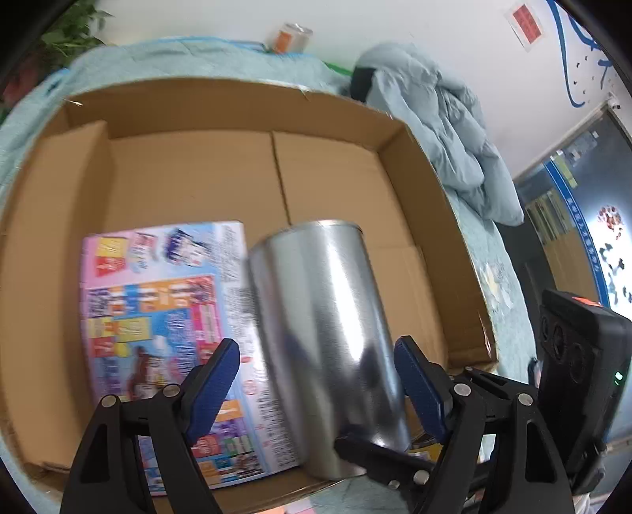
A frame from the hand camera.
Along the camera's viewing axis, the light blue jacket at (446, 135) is 0.37 meters out.
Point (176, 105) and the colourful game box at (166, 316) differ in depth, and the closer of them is the colourful game box at (166, 316).
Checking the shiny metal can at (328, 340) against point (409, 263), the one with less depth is the shiny metal can at (328, 340).
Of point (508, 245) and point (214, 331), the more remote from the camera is point (508, 245).
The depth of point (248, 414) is 0.15 meters.
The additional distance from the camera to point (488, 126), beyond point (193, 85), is 0.82 meters.
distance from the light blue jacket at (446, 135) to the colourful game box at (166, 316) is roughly 0.52 meters
